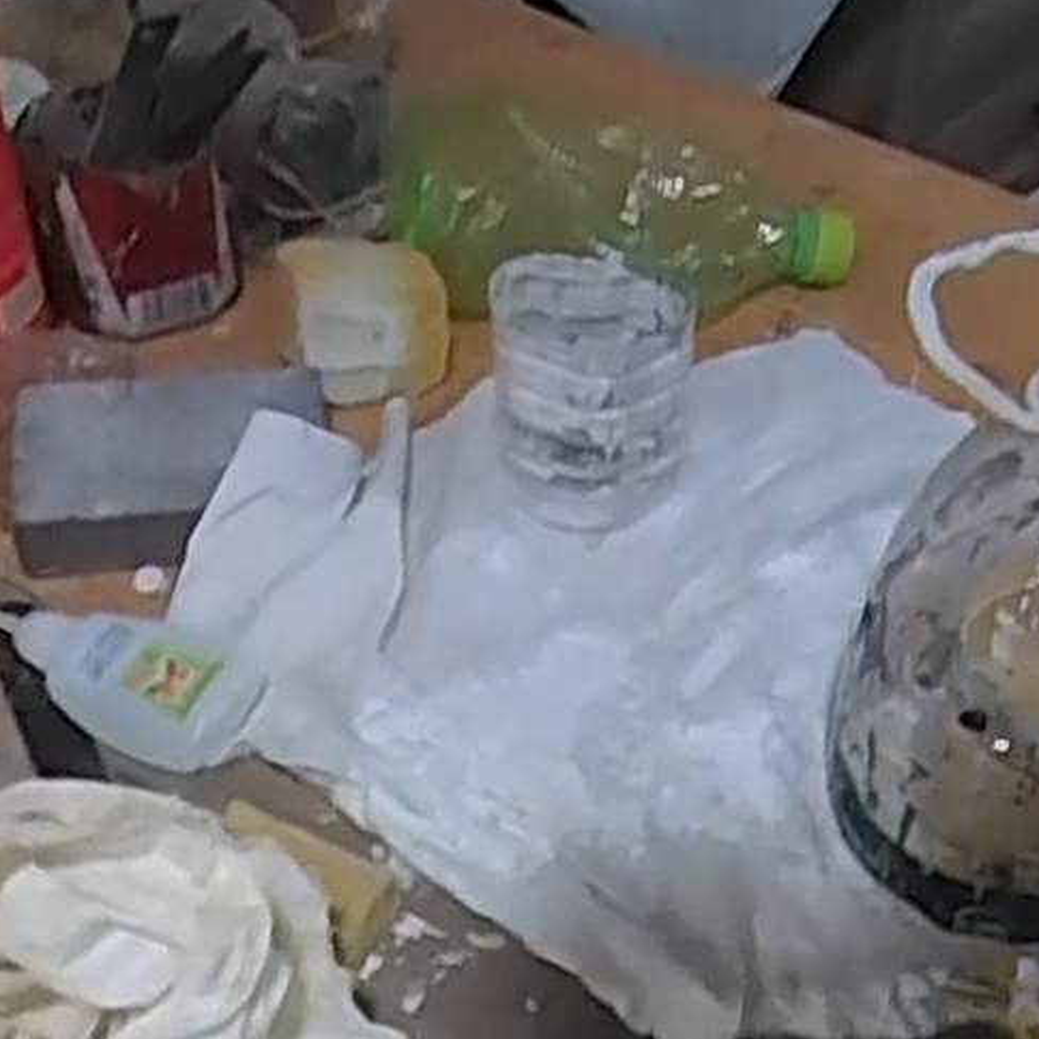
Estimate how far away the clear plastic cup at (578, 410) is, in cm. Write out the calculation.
Edge pixels: (591, 254), (591, 533)
Physical size ≈ 9.4 cm
Size in pixels = 533 − 254 = 279 px
Focal length ≈ 1620 px
Depth = focal length × physical size ÷ size in pixels = 1620 × 9.4 ÷ 279 = 54.6 cm
